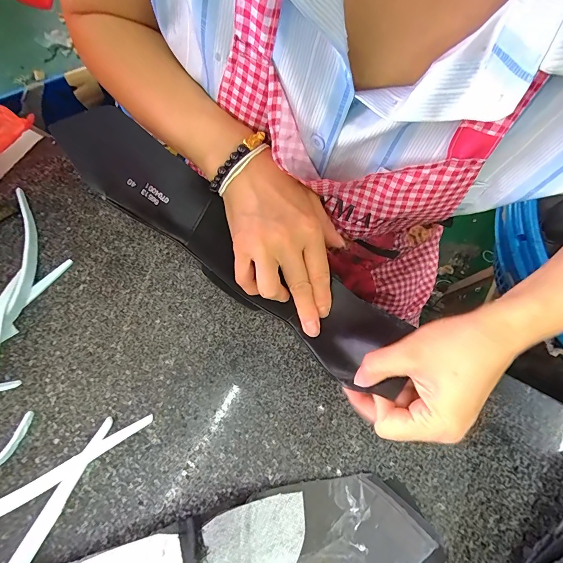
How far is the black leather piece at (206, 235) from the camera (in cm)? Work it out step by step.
Edge pixels: (53, 124), (406, 383)
Actual span ≈ 35.8 cm
Span in the image = √((406 − 53)² + (383 − 124)²) = 438 px
Focal length ≈ 320 px
Distance from the camera = focal length × actual span / span in the image = 320 × 35.8 / 438 = 26.2 cm
